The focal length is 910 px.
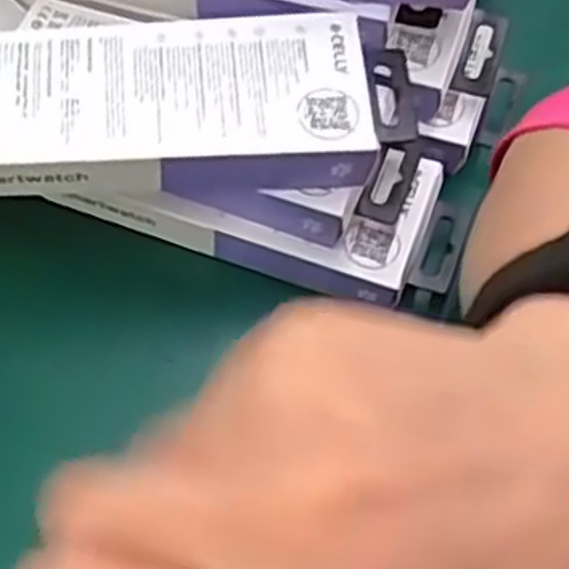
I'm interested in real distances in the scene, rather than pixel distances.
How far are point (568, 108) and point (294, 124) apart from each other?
0.103 m

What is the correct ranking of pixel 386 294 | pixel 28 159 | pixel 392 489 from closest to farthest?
pixel 392 489
pixel 28 159
pixel 386 294

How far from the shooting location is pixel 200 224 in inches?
16.22

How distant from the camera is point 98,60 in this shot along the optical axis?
15.03 inches

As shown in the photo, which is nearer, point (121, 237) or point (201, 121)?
point (201, 121)

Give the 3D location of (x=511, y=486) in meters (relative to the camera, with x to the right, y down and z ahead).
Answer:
(0.036, 0.032, 0.145)

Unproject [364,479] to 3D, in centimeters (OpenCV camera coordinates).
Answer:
(1.2, 2.9, 13.1)

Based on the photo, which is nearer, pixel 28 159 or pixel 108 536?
pixel 108 536

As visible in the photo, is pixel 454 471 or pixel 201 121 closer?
pixel 454 471

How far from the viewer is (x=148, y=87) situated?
0.373 m

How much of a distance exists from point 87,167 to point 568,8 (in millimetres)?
296

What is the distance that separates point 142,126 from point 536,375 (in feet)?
0.778

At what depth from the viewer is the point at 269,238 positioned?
0.407m

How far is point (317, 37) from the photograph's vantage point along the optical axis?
39.3 cm

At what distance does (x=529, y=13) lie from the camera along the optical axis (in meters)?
0.504

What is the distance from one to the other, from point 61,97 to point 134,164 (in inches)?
1.70

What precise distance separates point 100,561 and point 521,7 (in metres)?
0.435

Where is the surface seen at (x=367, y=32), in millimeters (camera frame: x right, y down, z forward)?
(34, -106, 408)

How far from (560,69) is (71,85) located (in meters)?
0.254

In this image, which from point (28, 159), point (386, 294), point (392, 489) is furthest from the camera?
point (386, 294)

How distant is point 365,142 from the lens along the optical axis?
0.373m

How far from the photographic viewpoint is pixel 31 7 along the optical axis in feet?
1.483

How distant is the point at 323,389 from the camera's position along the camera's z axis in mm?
140
